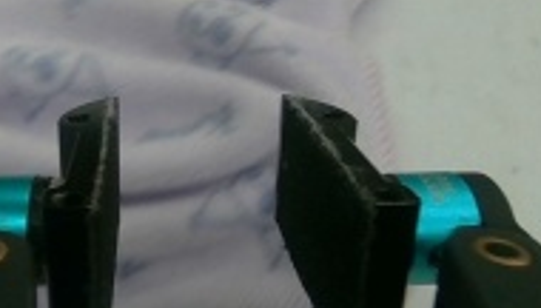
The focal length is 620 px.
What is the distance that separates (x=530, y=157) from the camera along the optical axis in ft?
0.640

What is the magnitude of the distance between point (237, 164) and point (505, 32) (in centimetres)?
11.3

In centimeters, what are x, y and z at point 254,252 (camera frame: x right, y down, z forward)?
(-0.4, 2.3, 15.1)

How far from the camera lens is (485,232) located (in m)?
0.081

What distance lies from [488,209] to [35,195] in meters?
0.057

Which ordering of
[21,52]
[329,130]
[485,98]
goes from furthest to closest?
[485,98]
[21,52]
[329,130]

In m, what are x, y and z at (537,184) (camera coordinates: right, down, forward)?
(0.071, 0.008, 0.190)

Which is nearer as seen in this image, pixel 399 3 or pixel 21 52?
pixel 21 52

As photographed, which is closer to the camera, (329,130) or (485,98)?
(329,130)

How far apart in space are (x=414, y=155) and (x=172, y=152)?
0.234ft

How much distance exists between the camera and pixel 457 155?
19.1 centimetres

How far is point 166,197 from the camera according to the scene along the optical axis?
15.8cm

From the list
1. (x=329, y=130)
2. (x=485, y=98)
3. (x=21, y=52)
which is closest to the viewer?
(x=329, y=130)

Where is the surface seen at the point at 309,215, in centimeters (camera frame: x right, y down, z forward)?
(0.5, 0.9, 9.8)

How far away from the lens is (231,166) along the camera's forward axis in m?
0.162

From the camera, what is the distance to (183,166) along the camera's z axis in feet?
0.523

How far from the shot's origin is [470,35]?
0.724 ft

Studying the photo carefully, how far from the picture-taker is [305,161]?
9.8 cm

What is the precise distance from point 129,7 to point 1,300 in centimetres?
13.2

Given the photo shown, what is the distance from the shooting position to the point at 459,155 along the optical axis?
7.55 inches

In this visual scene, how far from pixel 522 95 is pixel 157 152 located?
0.116 m
